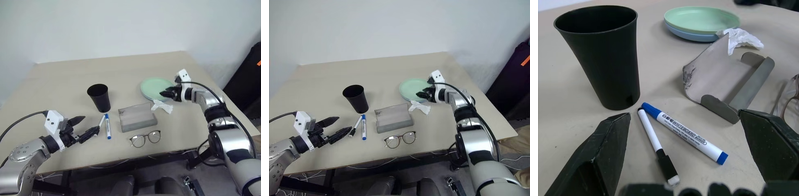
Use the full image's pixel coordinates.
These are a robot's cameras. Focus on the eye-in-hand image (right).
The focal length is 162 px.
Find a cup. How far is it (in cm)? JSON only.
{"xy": [600, 52], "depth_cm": 14.5}
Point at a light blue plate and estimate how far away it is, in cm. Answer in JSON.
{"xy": [689, 36], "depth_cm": 33.1}
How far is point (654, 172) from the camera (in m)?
0.157
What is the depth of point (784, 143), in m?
0.063
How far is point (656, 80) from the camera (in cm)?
25.3
